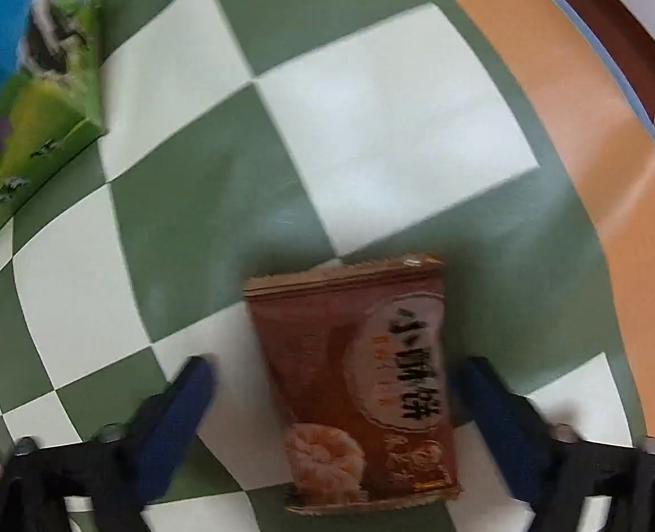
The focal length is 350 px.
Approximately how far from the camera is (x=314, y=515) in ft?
0.357

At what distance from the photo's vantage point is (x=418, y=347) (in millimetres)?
97

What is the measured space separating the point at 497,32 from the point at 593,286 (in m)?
0.100

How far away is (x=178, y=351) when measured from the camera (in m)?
0.114

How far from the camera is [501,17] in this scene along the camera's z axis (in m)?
0.099

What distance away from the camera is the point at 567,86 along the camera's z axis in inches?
3.77

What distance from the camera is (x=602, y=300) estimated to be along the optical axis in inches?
3.62

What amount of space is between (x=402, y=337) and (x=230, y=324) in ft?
0.182

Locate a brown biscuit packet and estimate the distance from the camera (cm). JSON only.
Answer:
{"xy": [362, 391], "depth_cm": 10.0}

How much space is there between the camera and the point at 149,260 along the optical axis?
0.381 ft

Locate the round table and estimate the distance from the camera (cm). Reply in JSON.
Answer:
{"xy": [537, 52], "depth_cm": 9.7}

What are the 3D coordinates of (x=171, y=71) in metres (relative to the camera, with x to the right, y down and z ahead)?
(-0.065, -0.080, 0.117)

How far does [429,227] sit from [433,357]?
0.039 meters

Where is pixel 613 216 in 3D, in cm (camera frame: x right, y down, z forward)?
(10.0, -1.7, 9.1)

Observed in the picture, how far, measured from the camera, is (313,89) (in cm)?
10.9

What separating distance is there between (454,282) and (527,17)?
0.378ft

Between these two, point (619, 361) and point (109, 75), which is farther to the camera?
point (109, 75)
